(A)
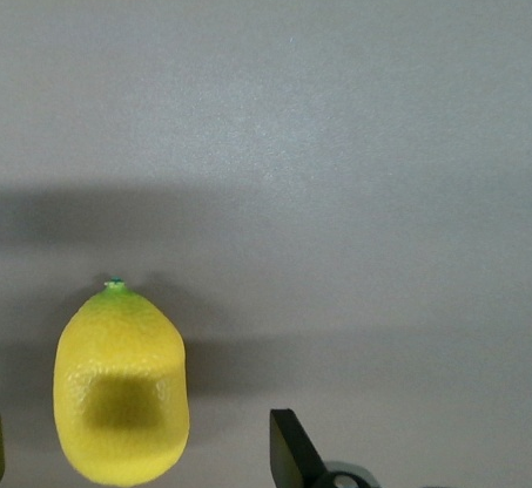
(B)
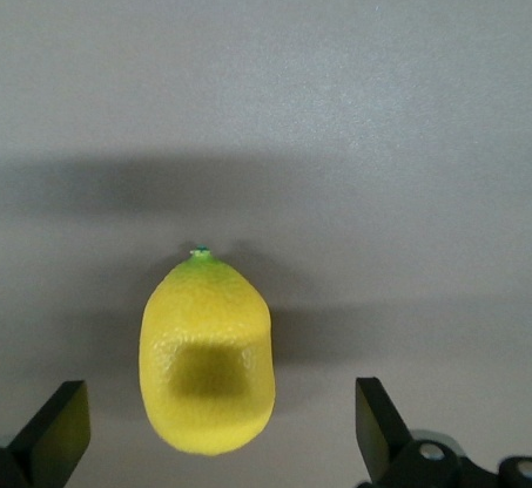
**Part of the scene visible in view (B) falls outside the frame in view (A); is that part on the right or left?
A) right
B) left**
B) left

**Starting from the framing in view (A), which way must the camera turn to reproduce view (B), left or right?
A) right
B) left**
B) left

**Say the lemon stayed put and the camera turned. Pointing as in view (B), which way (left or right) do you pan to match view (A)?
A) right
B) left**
A) right

